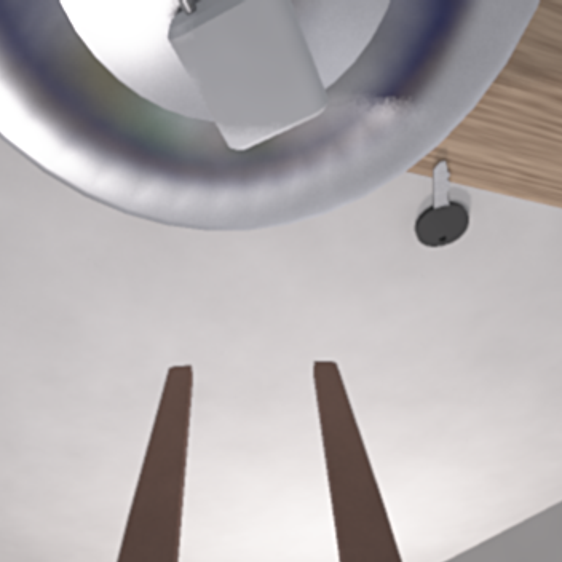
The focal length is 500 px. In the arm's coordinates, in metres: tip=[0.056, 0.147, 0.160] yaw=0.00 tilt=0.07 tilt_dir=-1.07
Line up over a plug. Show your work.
Plug: pixel (248, 66)
Going straight down, the gripper lands at: (237, 138)
Error right in the image ≈ 0.004 m
Error up in the image ≈ 0.034 m
Image right, in the arm's axes = (cos(yaw), sin(yaw)) = (cos(0.00), sin(0.00)) = (1.000, 0.000)
Image up, in the arm's axes = (-sin(yaw), cos(yaw)) = (0.000, 1.000)
Move = error right * image right + error up * image up = 0.004 * (1.000, 0.000) + 0.034 * (0.000, 1.000) = (0.004, 0.034) m
Goal = tip + move = (0.056, 0.147) + (0.004, 0.034) = (0.060, 0.181) m
Length of the move = sqrt(0.004^2 + 0.034^2) = 0.034 m
Already lined up (within 0.02 m)? 0.034 >= 0.02, so no
